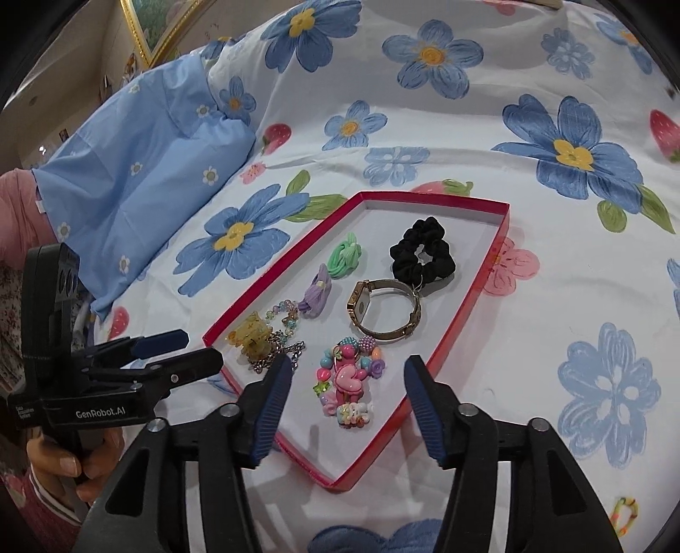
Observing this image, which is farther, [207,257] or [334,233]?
[207,257]

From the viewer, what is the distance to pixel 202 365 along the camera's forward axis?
143 millimetres

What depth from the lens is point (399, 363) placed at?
183 millimetres

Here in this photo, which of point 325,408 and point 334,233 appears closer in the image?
point 325,408

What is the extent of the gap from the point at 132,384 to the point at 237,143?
703mm

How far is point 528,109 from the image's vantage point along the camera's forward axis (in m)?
0.282

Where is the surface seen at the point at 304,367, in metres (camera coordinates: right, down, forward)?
(-0.034, 0.063, 0.212)

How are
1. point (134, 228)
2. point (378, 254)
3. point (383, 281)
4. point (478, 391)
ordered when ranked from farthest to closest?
point (134, 228), point (378, 254), point (383, 281), point (478, 391)

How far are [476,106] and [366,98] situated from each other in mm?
219

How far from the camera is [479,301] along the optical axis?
0.194m

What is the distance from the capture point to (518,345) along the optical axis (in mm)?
158

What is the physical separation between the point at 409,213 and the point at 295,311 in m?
0.185

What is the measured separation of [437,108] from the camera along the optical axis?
0.370m

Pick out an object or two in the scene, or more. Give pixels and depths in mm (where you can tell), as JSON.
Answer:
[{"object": "red-rimmed tray", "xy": [460, 320], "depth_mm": 169}, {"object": "small coloured ring", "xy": [625, 513]}, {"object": "blue pillow", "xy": [140, 169], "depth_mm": 549}]

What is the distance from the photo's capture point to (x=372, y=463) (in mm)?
136

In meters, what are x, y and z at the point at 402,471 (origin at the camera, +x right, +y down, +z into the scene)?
(0.033, 0.106, 0.126)

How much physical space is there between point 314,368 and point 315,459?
0.077m

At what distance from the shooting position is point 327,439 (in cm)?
16.0
